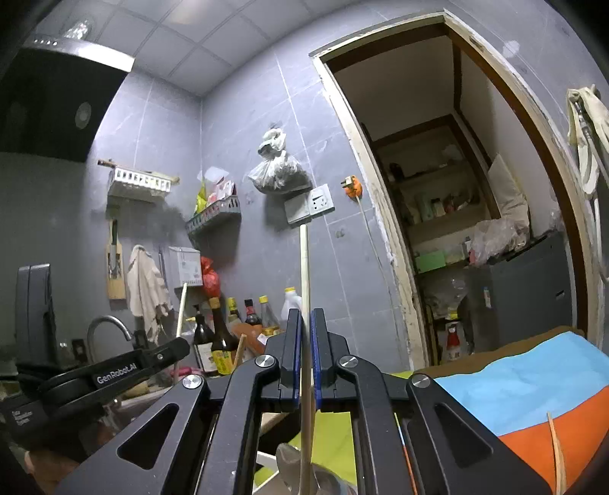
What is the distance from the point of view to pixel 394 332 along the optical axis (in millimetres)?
620

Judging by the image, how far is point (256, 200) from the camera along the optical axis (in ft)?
2.906

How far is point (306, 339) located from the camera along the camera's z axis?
0.107 m

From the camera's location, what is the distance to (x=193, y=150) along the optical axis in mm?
1072

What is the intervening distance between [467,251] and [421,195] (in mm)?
602

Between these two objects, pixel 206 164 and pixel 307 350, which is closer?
pixel 307 350

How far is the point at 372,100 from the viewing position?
157.7 centimetres

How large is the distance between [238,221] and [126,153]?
61.4 cm

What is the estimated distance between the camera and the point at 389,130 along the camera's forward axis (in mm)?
1810

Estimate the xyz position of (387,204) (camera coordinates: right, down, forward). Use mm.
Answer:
(258, -151, 668)

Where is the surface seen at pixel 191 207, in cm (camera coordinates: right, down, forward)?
(-51.6, -21.7, 99.4)

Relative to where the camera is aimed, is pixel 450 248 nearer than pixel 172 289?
No

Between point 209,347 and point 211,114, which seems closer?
point 209,347

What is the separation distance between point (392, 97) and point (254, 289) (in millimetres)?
1857

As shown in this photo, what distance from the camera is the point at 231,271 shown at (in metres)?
0.937

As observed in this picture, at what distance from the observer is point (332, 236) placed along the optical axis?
72.8 centimetres

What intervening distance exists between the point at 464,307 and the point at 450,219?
75.3 centimetres
